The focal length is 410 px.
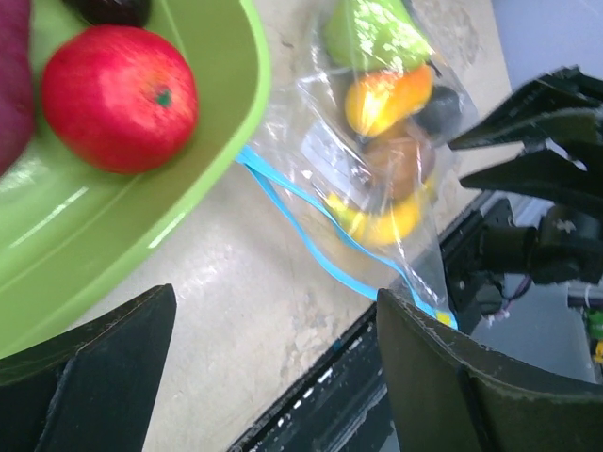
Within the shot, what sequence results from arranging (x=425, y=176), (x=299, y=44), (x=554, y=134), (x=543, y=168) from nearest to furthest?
(x=554, y=134), (x=543, y=168), (x=299, y=44), (x=425, y=176)

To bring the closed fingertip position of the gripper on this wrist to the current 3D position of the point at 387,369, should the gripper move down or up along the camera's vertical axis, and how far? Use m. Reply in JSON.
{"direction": "down", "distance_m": 0.020}

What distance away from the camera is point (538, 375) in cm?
7.4

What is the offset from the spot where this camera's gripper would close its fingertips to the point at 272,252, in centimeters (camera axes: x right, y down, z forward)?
(-1.4, -0.3, 18.4)

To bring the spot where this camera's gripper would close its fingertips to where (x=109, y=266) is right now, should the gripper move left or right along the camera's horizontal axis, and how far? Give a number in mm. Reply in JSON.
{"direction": "left", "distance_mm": 73}

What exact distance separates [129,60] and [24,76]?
0.05 meters

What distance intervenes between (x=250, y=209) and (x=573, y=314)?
0.75 m

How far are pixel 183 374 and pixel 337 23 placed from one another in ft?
0.97

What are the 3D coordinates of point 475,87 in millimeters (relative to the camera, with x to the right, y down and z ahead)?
(241, -193, 566)

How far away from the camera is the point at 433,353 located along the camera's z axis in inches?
3.46

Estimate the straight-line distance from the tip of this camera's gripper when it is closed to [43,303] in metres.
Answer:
0.10

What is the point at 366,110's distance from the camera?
1.141ft

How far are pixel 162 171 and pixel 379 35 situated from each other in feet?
0.70

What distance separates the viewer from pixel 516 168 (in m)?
0.33

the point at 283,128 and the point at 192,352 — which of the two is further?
the point at 283,128

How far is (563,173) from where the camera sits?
0.978ft

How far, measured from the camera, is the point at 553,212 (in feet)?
1.53

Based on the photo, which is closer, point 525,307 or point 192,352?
point 192,352

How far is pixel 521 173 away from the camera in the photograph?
32.1 cm

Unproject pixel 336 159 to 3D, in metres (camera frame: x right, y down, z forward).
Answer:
(0.032, -0.062, 0.380)

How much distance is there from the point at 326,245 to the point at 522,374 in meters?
0.30

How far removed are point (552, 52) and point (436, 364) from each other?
2.384 ft

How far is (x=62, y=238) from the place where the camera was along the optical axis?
222 mm

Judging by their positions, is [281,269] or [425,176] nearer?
[281,269]

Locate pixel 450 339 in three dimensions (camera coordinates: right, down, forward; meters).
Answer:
(0.035, 0.026, 0.094)

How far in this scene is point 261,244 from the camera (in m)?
0.32

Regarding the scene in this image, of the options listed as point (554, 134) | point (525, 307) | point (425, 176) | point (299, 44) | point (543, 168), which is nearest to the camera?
point (554, 134)
